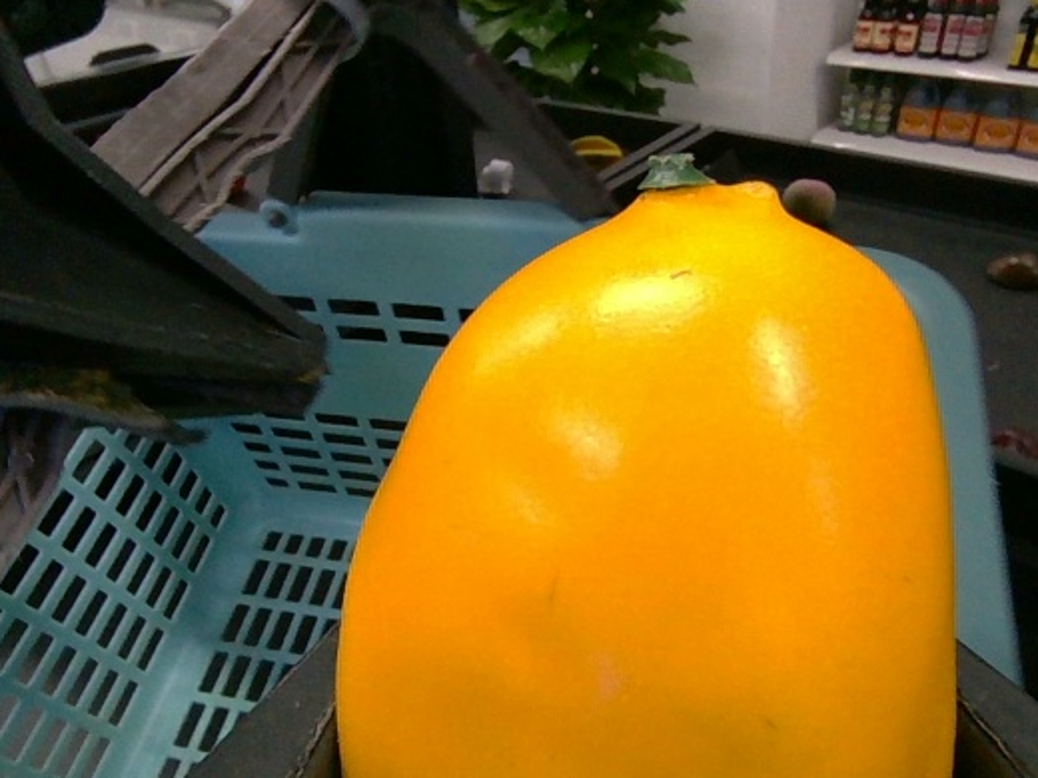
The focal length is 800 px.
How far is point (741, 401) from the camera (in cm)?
6.4
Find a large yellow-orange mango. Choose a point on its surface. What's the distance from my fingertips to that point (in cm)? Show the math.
Where the fingertips would meet: pixel (633, 615), depth: about 10.0 cm
Large yellow-orange mango: pixel (647, 675), depth: about 6.1 cm
Forward = object depth - fingertip depth = 6.1 - 10.0 = -3.9 cm
Right of the fingertips: about -0.2 cm
Down from the fingertips: about -0.4 cm
Total distance = sqrt(forward^2 + right^2 + down^2) = sqrt((-3.9)^2 + (-0.2)^2 + (-0.4)^2) = 3.9 cm
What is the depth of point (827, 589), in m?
0.062
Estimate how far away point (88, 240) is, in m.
0.136
